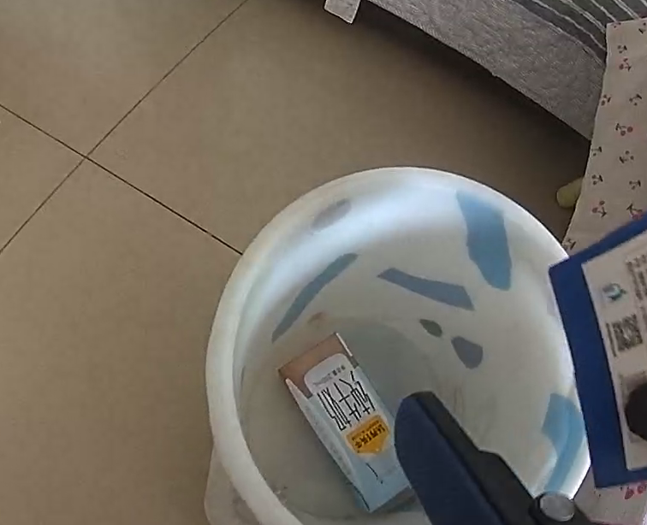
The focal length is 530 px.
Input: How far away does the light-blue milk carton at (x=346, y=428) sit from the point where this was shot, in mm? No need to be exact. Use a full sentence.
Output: The light-blue milk carton at (x=346, y=428) has a depth from the camera of 332 millimetres.
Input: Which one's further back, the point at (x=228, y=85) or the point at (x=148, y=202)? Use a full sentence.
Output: Out of the point at (x=228, y=85) and the point at (x=148, y=202), the one further from the camera is the point at (x=228, y=85).
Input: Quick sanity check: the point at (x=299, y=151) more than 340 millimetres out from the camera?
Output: yes
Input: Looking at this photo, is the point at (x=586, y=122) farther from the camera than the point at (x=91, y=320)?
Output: yes
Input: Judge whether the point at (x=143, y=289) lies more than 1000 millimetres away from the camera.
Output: no
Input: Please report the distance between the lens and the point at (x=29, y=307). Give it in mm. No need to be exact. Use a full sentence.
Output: The distance from the camera to the point at (x=29, y=307) comes out to 480 millimetres.
